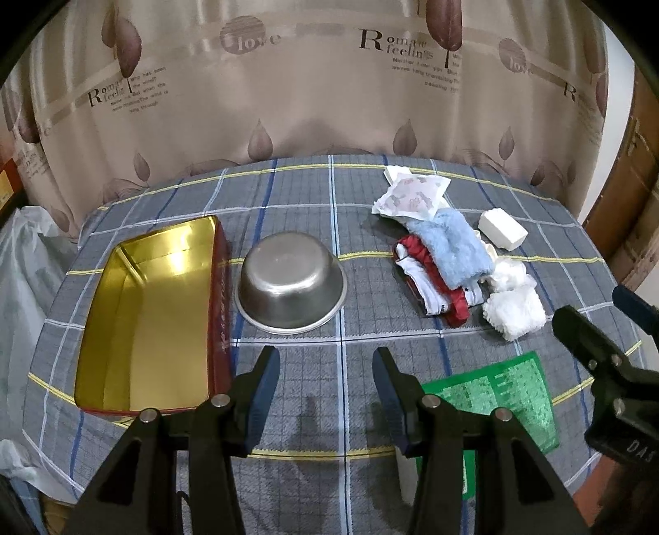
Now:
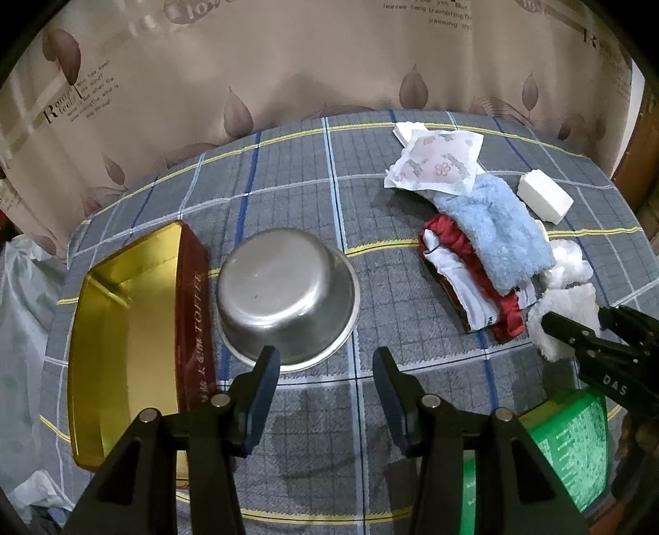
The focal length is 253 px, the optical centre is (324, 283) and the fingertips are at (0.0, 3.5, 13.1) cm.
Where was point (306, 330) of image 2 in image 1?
[307, 301]
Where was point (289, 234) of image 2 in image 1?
[301, 236]
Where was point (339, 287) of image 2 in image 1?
[332, 278]
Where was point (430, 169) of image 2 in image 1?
[406, 202]
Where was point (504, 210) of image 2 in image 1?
[456, 232]
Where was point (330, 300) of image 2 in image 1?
[325, 286]
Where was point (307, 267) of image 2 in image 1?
[312, 259]
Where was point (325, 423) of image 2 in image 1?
[316, 373]
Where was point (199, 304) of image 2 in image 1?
[224, 281]
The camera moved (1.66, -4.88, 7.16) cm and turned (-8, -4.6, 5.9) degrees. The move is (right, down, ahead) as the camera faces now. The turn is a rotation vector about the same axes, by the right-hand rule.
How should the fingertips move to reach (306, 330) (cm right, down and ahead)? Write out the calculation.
In image 1: (307, 301)
Lens distortion: small
Without the rotation = (307, 301) rotated by (8, 4.6, -5.9) degrees = (327, 266)
Disparity in y = 266 - 330 = -64 px
Pixels from centre = 266 - 283 = -17 px
Depth = (focal length * move down - pixels from centre * move ahead) / disparity = (253 * (-4.88) - (-17) * 7.16) / (-64) = (-1234.64 - (-121.72)) / (-64) = -1112.92 / (-64) = 17.4 cm
Right of the camera = (x - centre x) * depth / focal length = (306 - 324) * 17.4 / 253 = -1.2 cm
Down from the camera = (y - centre y) * depth / focal length = (330 - 283) * 17.4 / 253 = 3.2 cm
Offset = (right, down, depth) - fingertips = (-1.2, 3.2, 17.4) - (0.0, 3.5, 13.1) = (-1.2, -0.3, 4.3) cm
Is that point where the fingertips would close? no
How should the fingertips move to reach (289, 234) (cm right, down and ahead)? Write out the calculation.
In image 1: (301, 236)
Lens distortion: small
Without the rotation = (301, 236) rotated by (8, 4.6, -5.9) degrees = (314, 200)
Disparity in y = 200 - 234 = -34 px
Pixels from centre = 200 - 283 = -83 px
Depth = (focal length * move down - pixels from centre * move ahead) / disparity = (253 * (-4.88) - (-83) * 7.16) / (-34) = (-1234.64 - (-594.28)) / (-34) = -640.36 / (-34) = 18.8 cm
Right of the camera = (x - centre x) * depth / focal length = (289 - 324) * 18.8 / 253 = -2.6 cm
Down from the camera = (y - centre y) * depth / focal length = (234 - 283) * 18.8 / 253 = -3.6 cm
Offset = (right, down, depth) - fingertips = (-2.6, -3.6, 18.8) - (0.0, 3.5, 13.1) = (-2.6, -7.1, 5.7) cm
Is that point where the fingertips would close? no
